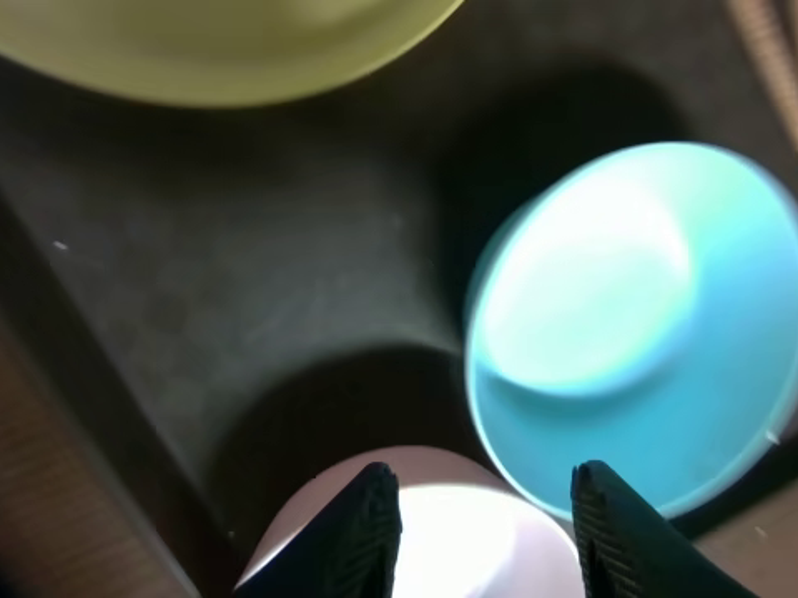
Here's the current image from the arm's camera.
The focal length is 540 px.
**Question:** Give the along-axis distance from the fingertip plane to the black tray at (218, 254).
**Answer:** Approximately 3.2 in.

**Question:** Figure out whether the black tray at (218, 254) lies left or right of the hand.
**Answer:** Left.

